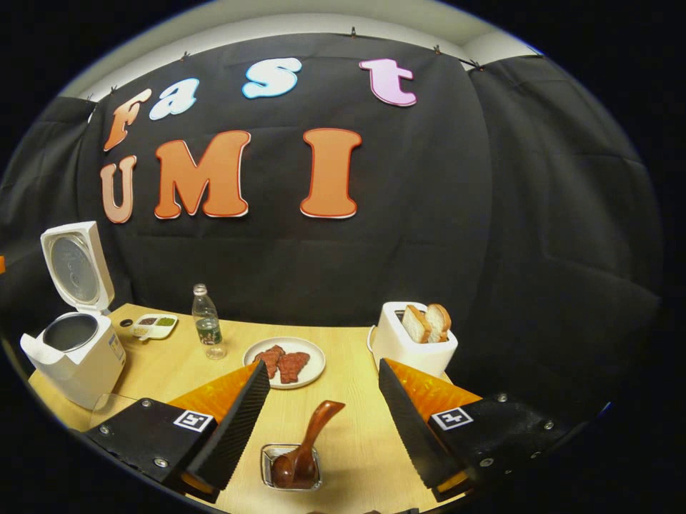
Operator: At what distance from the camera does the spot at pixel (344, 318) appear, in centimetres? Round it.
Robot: 78 centimetres.
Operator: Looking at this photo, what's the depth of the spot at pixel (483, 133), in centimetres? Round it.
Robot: 64 centimetres.
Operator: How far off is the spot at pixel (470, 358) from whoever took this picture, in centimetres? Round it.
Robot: 73 centimetres.
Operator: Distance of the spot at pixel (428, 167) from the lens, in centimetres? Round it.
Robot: 67 centimetres.
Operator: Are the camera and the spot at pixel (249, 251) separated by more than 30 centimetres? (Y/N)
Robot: Y.
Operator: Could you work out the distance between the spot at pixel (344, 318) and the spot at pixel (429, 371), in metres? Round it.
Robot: 0.45 metres.
